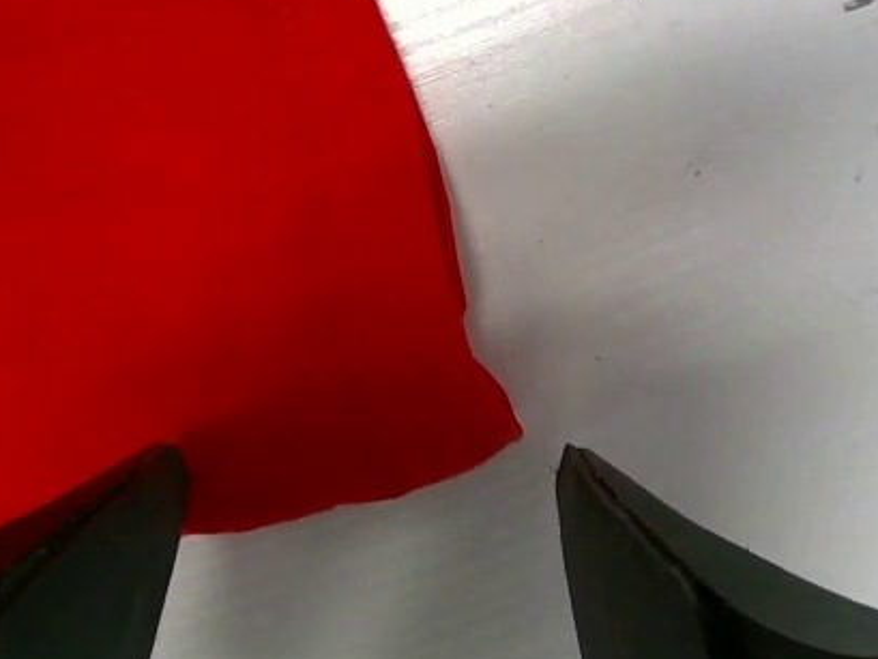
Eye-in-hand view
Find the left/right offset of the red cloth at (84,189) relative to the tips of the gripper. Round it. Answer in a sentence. The TCP must translate sideways to align with the red cloth, by 5 cm left.
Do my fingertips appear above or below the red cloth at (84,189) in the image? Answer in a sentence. In the image, the fingertips are below the red cloth at (84,189).
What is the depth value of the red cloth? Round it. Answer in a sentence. In this image, the depth of the red cloth is roughly 14 cm.
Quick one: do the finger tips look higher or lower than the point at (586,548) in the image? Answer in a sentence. The finger tips are higher in the image.
